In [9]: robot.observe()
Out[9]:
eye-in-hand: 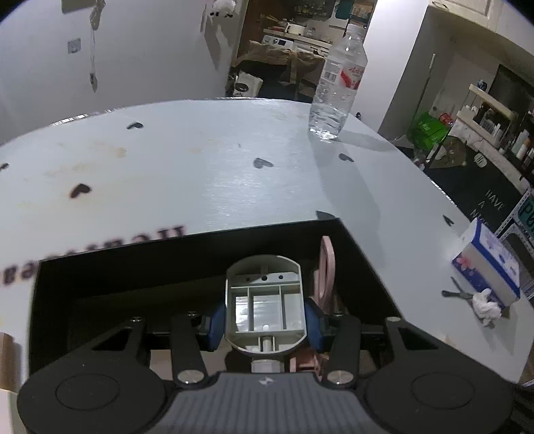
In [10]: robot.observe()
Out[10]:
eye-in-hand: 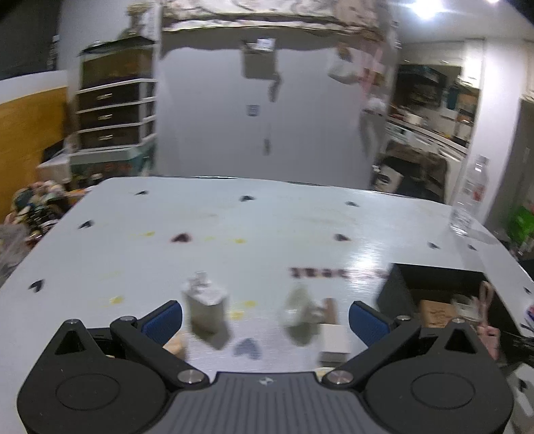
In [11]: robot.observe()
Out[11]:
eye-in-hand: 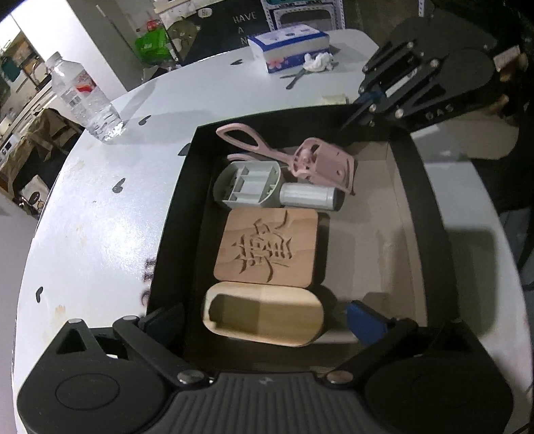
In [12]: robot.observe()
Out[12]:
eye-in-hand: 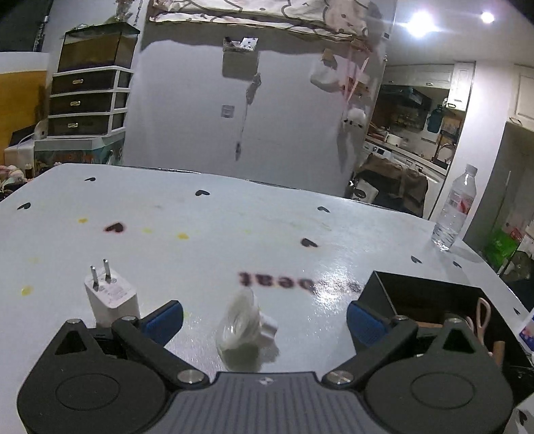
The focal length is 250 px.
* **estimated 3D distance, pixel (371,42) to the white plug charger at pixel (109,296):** 130 cm
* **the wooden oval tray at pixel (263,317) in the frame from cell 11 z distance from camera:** 15 cm
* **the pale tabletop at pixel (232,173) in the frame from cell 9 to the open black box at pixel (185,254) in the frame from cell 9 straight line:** 17 cm
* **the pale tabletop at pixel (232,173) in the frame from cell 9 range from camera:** 30 cm
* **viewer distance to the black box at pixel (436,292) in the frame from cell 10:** 30 cm
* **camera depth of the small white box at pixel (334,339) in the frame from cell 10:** 24 cm
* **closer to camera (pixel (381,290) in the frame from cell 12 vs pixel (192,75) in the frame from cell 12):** pixel (381,290) in the frame from cell 12
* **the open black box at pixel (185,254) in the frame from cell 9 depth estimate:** 14 cm
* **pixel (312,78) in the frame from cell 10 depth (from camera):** 101 cm
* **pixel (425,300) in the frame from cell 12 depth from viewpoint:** 24 cm
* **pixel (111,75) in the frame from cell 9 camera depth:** 72 cm
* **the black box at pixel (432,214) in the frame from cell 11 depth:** 13 cm
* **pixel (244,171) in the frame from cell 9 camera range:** 30 cm
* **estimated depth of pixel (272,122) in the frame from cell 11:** 20 cm
